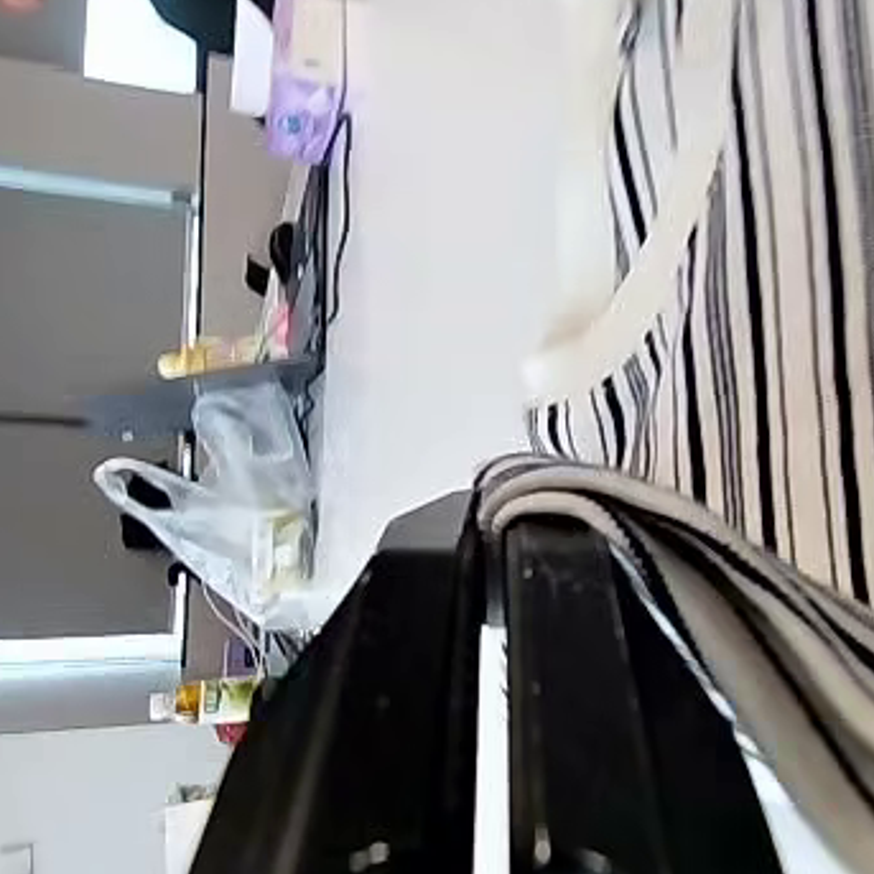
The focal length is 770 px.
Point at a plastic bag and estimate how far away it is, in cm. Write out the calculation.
Pixel: (238, 523)
Edges: (183, 561), (297, 430)
Size in the image = √((297 - 183)² + (561 - 430)²) = 174 px
Real size ≈ 17.6 cm
Distance = focal length · real size / size in the image = 770 · 17.6 / 174 = 77.9 cm
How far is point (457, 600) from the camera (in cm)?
7.0
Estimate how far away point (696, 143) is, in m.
0.169
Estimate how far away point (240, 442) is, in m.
0.808
